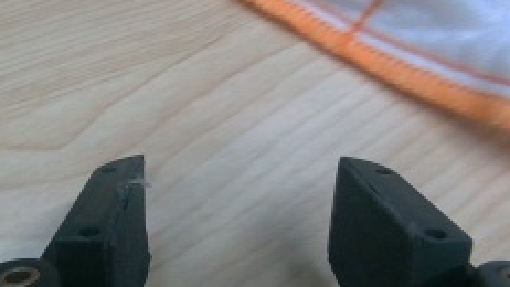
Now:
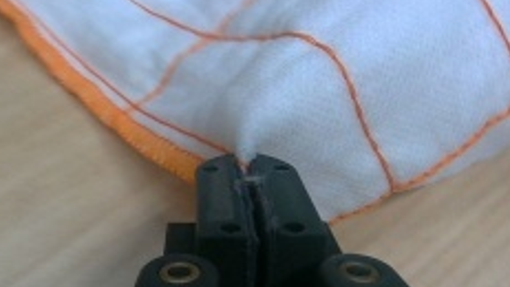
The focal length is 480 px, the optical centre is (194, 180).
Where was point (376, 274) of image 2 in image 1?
on the gripper
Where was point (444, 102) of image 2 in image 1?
out of view
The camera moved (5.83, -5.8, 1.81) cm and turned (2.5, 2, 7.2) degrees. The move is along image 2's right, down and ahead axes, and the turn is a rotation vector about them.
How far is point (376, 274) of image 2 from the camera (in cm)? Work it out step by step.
Same point in image 1: it moves with the camera, so can't triangulate
Depth by eye ≈ 7.0 cm
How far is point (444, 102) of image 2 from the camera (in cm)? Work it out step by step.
Same point in image 1: out of view, so can't triangulate
Depth by eye ≈ 10.7 cm
